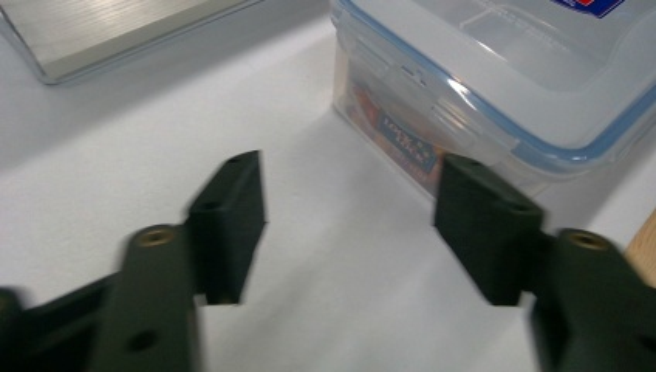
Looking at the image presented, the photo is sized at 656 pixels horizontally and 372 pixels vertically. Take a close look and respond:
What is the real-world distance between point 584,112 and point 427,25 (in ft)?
0.21

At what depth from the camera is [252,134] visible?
7.26 inches

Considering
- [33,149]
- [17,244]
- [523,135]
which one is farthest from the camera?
[33,149]

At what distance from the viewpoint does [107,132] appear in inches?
7.05

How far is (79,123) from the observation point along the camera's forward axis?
181mm

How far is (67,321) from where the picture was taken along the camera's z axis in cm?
6.6

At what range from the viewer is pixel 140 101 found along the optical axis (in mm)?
192

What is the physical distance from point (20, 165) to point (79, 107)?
4.2 cm

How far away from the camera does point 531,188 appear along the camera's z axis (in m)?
0.11

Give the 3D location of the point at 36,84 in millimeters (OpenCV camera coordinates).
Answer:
(-170, -59, 194)

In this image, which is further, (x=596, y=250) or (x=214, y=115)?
(x=214, y=115)

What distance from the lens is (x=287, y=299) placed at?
0.14m

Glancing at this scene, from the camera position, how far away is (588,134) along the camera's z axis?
11.0 cm

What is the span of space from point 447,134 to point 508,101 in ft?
0.08

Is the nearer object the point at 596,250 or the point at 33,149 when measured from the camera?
the point at 596,250

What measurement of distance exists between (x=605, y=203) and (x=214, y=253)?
19.9cm

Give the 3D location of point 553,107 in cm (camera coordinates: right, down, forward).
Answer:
(7.8, -2.7, 11.6)

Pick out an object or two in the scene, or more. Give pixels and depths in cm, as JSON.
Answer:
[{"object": "box", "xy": [497, 86], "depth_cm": 12.0}]
